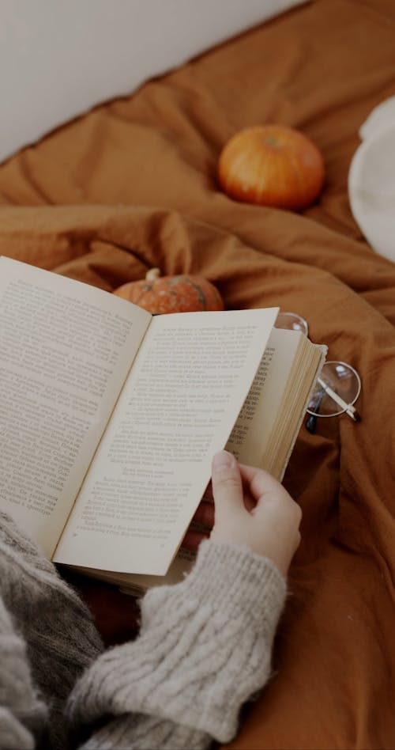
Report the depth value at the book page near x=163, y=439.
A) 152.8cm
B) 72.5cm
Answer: B
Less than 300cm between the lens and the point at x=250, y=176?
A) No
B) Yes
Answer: B
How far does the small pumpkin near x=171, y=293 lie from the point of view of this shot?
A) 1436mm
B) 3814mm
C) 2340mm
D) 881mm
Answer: D
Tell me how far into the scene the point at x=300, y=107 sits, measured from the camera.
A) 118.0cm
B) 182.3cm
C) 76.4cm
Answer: A
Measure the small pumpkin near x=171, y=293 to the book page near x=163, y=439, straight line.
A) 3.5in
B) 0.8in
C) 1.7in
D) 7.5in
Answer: D
